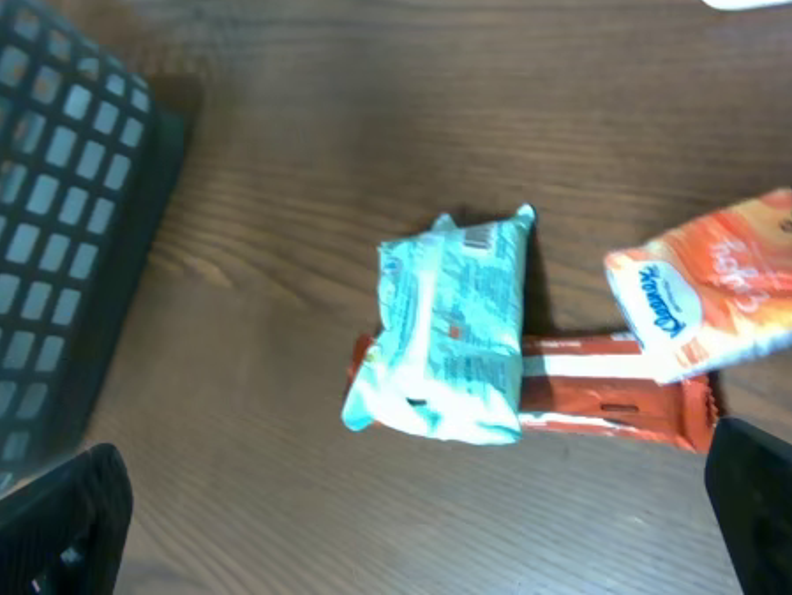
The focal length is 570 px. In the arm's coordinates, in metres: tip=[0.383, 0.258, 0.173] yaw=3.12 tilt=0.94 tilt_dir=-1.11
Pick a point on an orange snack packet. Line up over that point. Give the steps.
Orange snack packet: at (732, 288)
Going straight down, the gripper lands at: (638, 494)
Gap right in the image ~ 0.049 m
Gap up in the image ~ 0.070 m
Image right, in the arm's axes = (cos(yaw), sin(yaw)) = (cos(3.12), sin(3.12)) = (-1.000, 0.022)
Image up, in the arm's axes = (-sin(yaw), cos(yaw)) = (-0.022, -1.000)
Move = gap right * image right + gap up * image up = 0.049 * (-1.000, 0.022) + 0.070 * (-0.022, -1.000) = (-0.051, -0.069) m
Goal = tip + move = (0.383, 0.258) + (-0.051, -0.069) = (0.332, 0.189) m
Distance to move = sqrt((-0.051)**2 + (-0.069)**2) = 0.086 m
Lined up already (within 0.02 m)? 0.086 >= 0.02, so no
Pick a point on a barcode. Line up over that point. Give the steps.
Barcode: at (477, 235)
Going straight down, the gripper lands at: (638, 494)
Gap right in the image ~ -0.054 m
Gap up in the image ~ 0.118 m
Image right, in the arm's axes = (cos(yaw), sin(yaw)) = (cos(3.12), sin(3.12)) = (-1.000, 0.022)
Image up, in the arm's axes = (-sin(yaw), cos(yaw)) = (-0.022, -1.000)
Move = gap right * image right + gap up * image up = -0.054 * (-1.000, 0.022) + 0.118 * (-0.022, -1.000) = (0.051, -0.119) m
Goal = tip + move = (0.383, 0.258) + (0.051, -0.119) = (0.434, 0.139) m
Distance to move = sqrt(0.051**2 + (-0.119)**2) = 0.129 m
Lined up already (within 0.02 m)? 0.129 >= 0.02, so no
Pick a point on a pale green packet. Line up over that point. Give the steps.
Pale green packet: at (438, 380)
Going straight down, the gripper lands at: (638, 494)
Gap right in the image ~ -0.060 m
Gap up in the image ~ 0.044 m
Image right, in the arm's axes = (cos(yaw), sin(yaw)) = (cos(3.12), sin(3.12)) = (-1.000, 0.022)
Image up, in the arm's axes = (-sin(yaw), cos(yaw)) = (-0.022, -1.000)
Move = gap right * image right + gap up * image up = -0.060 * (-1.000, 0.022) + 0.044 * (-0.022, -1.000) = (0.059, -0.045) m
Goal = tip + move = (0.383, 0.258) + (0.059, -0.045) = (0.442, 0.213) m
Distance to move = sqrt(0.059**2 + (-0.045)**2) = 0.074 m
Lined up already (within 0.02 m)? 0.074 >= 0.02, so no
